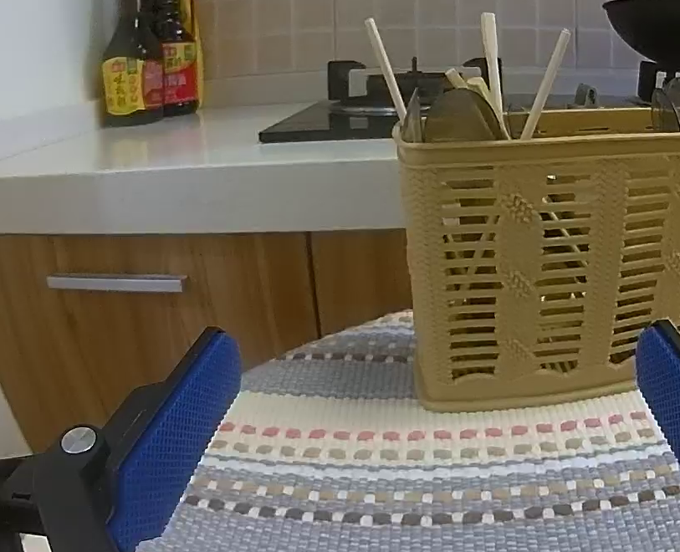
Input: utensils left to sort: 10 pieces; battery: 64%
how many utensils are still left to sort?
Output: 10 pieces
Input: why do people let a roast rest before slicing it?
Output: resting helps the meat hold on to its juices so less runs out when you cut it.
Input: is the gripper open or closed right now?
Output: it's open
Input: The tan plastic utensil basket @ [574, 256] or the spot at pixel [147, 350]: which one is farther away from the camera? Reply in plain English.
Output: The spot at pixel [147, 350].
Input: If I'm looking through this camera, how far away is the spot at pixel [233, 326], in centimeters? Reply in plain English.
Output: Looks like 42.4 cm.
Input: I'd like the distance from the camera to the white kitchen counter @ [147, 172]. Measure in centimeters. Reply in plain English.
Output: About 36.2 cm.
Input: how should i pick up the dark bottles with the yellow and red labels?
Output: grip one bottle at a time around its body and keep it upright so it doesn't tip or spill.
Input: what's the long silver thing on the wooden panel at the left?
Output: a handle
